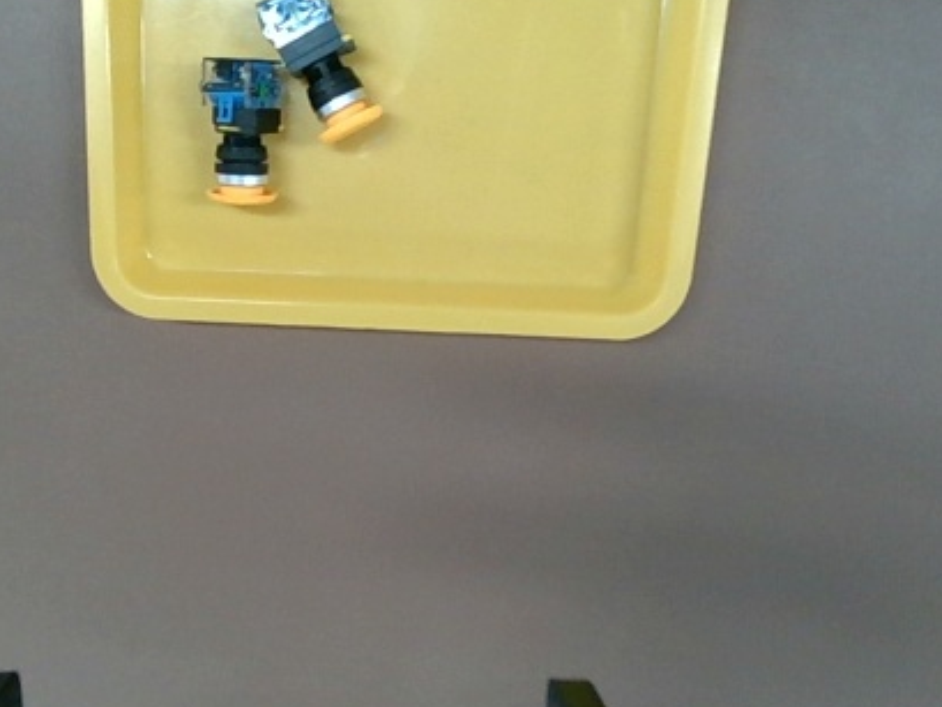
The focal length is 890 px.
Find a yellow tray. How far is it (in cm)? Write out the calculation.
Location: (530, 95)
Opposite edges: (86, 79), (717, 79)
Size in pixels = 717 − 86 = 631 px
True size ≈ 33.7 cm
Depth = focal length × true size ÷ size in pixels = 890 × 33.7 ÷ 631 = 47.5 cm
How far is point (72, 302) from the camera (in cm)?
53.5
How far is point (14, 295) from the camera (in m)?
0.535
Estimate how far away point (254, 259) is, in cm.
52.4
